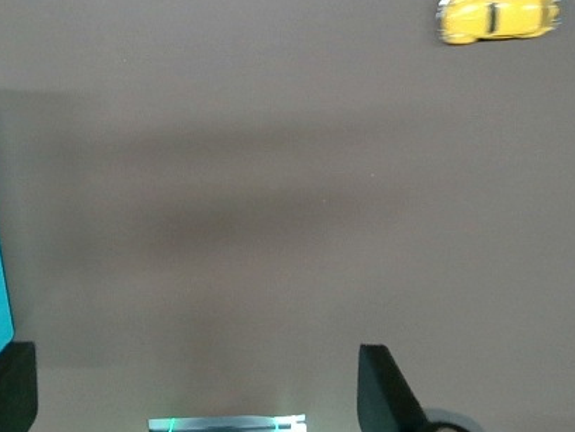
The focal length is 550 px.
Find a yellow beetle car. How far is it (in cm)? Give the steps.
Position in the image: (513, 13)
Endpoints: (437, 20), (560, 10)
Apparent span = sqrt((560 - 437)^2 + (20 - 10)^2) = 123 px
Physical span: about 12.0 cm
Distance = focal length * physical span / apparent span = 550 * 12.0 / 123 = 53.7 cm
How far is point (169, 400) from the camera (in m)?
0.659
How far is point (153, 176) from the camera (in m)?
0.579
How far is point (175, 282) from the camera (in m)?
0.613
